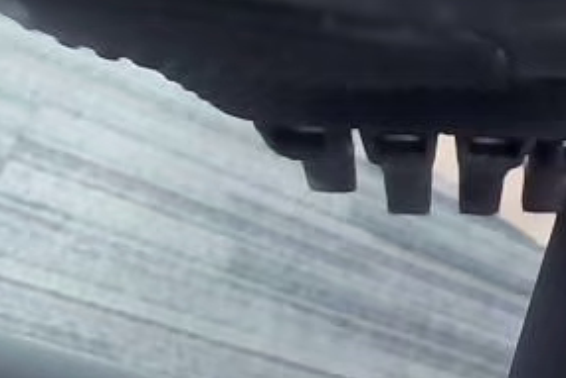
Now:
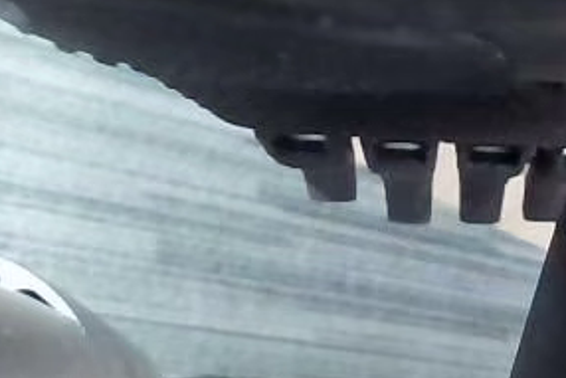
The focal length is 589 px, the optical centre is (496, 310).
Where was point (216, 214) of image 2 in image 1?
[301, 228]
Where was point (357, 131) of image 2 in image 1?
on the gripper
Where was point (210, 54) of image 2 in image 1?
on the gripper
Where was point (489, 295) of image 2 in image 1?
out of view
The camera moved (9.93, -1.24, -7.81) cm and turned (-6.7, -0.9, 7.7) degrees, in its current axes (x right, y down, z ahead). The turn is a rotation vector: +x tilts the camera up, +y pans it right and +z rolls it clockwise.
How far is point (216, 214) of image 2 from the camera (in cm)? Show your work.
Same point in image 1: (301, 228)
Lens distortion: small
Without the rotation = (301, 228) rotated by (6.7, 0.9, -7.7) degrees = (293, 184)
Parallax in x = 293 - 216 = 77 px
Pixels from centre = 293 - 496 = -203 px
Depth = (focal length * move right - pixels from centre * move ahead) / parallax = (589 * 9.93 - (-203) * (-7.81)) / 77 = (5848.77 - 1585.43) / 77 = 4263.34 / 77 = 55.4 cm
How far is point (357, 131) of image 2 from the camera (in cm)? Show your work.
Same point in image 1: it moves with the camera, so can't triangulate
Depth ≈ 9.5 cm
